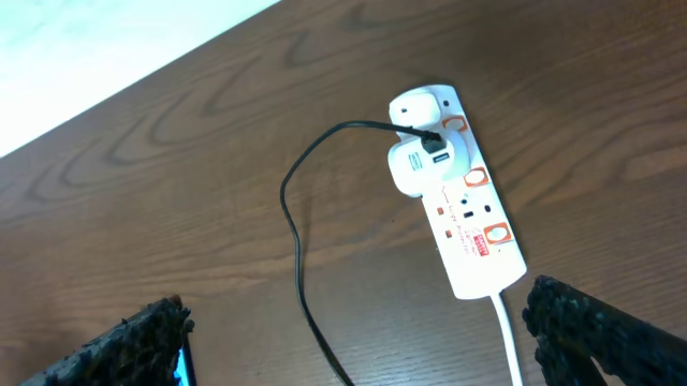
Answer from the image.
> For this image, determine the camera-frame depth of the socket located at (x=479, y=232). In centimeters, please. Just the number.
30.9
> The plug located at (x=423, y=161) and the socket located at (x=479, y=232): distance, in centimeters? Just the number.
8.1
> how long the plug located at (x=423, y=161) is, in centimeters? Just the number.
6.8
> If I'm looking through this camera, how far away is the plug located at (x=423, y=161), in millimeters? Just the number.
304
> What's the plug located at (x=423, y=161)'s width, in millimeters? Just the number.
44
